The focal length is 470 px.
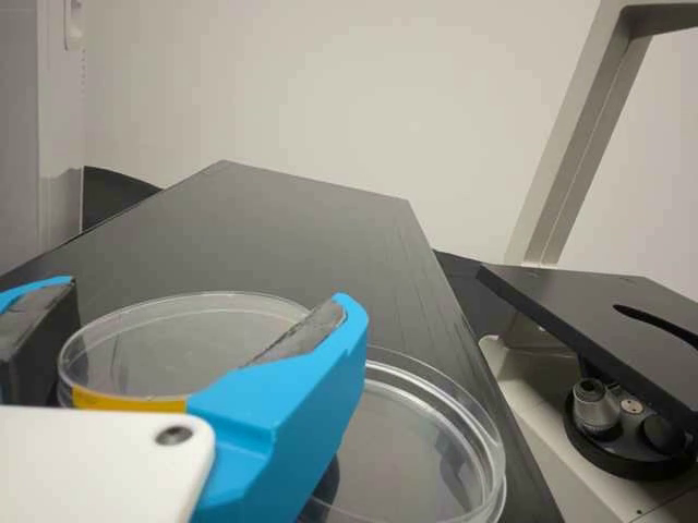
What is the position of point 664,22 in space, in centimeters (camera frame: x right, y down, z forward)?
(20.8, -15.8, 31.7)

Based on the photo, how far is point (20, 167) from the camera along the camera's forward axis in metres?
0.290

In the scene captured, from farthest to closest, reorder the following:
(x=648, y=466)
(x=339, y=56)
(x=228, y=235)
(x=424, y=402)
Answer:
(x=339, y=56) → (x=228, y=235) → (x=648, y=466) → (x=424, y=402)

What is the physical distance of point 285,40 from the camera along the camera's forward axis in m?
0.885

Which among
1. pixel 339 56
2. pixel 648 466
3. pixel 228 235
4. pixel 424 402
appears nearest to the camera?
pixel 424 402

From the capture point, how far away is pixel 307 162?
95.8 centimetres

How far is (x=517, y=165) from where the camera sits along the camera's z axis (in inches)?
37.15

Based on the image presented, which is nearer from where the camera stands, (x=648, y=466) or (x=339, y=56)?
(x=648, y=466)

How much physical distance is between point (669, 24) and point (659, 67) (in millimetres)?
640

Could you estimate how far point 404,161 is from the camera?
3.117 ft

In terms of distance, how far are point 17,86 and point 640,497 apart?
0.427 meters

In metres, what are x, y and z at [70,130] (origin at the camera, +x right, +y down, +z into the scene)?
(-0.238, -0.111, 0.409)

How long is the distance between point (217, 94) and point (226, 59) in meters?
0.066

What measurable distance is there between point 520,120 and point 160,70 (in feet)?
2.271

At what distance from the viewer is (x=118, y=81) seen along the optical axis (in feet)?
3.021

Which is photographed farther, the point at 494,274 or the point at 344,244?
the point at 344,244

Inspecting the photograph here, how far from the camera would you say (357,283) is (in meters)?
0.318

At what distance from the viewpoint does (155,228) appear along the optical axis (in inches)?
13.24

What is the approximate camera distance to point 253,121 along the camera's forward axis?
936mm

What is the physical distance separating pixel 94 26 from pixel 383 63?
54.0 cm

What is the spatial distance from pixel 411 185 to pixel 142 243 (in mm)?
723

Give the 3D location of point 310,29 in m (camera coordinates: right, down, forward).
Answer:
(-0.072, -0.424, 0.878)

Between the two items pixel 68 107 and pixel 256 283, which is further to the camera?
pixel 68 107
